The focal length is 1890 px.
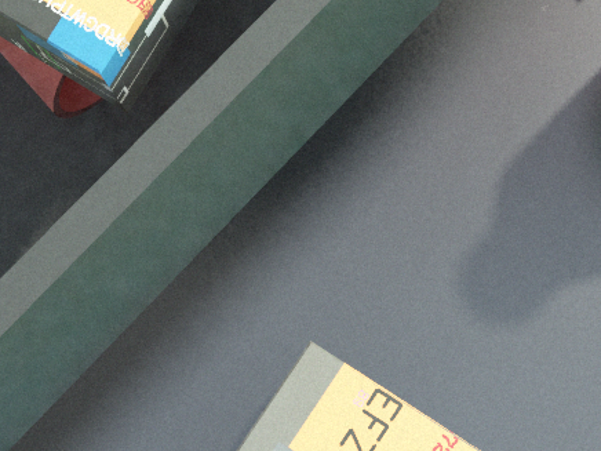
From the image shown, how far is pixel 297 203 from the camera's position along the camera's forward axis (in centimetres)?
68.2

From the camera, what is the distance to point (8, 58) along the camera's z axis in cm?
65.3

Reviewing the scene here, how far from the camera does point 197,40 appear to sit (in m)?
0.695

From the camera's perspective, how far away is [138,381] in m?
0.663

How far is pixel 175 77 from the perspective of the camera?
691 millimetres

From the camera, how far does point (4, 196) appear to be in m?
0.678

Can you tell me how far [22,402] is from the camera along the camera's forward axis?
0.622m
